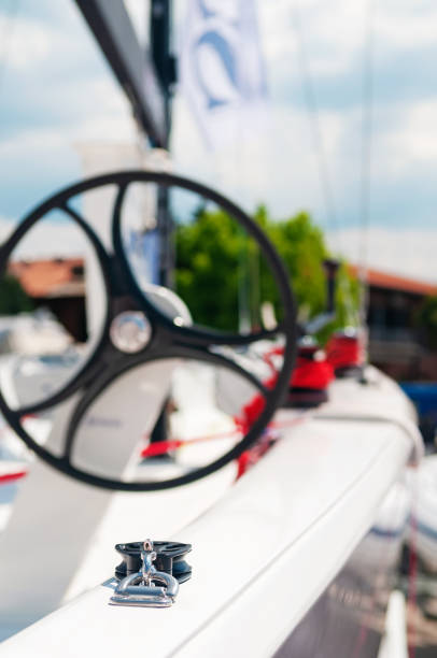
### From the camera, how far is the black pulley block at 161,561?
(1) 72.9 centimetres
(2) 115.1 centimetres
(2)

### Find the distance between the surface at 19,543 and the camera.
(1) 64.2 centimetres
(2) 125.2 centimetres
(2)

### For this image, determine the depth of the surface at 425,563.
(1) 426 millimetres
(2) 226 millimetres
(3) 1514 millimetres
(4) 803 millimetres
(3)

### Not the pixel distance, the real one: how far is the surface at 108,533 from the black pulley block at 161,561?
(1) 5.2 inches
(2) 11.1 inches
(1)

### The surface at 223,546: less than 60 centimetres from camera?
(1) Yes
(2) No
(2)

